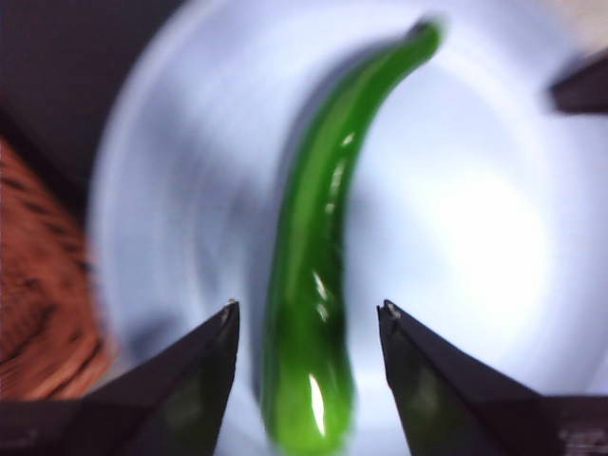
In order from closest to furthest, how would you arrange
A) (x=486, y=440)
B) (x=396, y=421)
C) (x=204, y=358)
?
(x=486, y=440) → (x=204, y=358) → (x=396, y=421)

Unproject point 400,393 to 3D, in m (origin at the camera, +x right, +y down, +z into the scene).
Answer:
(0.023, 0.043, 0.112)

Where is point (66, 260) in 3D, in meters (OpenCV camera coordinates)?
(-0.097, 0.013, 0.172)

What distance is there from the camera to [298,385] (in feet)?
0.593

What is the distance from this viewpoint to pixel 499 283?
20.5 centimetres

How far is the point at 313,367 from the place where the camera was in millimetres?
181

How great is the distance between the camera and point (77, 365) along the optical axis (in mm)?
165

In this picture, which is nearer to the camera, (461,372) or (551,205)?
(461,372)

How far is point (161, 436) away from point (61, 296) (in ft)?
0.455

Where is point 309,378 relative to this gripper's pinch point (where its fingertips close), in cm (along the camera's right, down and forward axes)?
(-0.1, 3.6, 4.8)

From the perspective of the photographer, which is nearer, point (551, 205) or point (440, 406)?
point (440, 406)

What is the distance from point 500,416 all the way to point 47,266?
184mm

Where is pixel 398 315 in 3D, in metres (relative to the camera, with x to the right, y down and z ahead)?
(0.024, 0.024, 0.119)

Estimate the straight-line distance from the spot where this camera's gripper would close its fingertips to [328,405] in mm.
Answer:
69

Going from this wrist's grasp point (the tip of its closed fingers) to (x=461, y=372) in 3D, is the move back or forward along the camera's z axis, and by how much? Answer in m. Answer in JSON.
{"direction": "back", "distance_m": 0.045}

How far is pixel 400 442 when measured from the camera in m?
0.204

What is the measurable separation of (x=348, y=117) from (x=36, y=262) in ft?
0.493

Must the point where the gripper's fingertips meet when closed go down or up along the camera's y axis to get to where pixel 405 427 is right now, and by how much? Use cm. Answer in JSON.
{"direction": "down", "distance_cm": 2.4}

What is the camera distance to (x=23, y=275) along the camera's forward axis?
207mm

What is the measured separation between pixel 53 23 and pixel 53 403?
20.5 cm

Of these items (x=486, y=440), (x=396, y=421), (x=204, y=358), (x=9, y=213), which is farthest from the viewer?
(x=396, y=421)

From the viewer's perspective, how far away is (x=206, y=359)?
0.326 ft

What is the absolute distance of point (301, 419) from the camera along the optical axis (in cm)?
17.9

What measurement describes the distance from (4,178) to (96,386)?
8.7 cm

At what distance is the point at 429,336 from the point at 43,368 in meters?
0.157

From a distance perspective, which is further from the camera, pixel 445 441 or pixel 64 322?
pixel 64 322

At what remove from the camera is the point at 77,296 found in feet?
0.576
